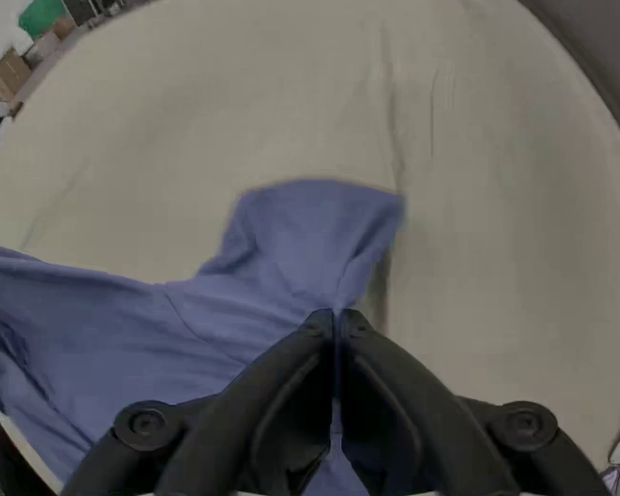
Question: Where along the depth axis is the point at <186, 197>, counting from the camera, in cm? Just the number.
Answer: 28.6

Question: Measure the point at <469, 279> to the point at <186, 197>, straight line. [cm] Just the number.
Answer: 30.3

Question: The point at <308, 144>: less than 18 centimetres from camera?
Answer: nope

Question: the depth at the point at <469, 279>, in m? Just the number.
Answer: 0.213

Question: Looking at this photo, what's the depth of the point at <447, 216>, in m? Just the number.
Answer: 0.233

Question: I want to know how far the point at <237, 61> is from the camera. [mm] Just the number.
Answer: 367

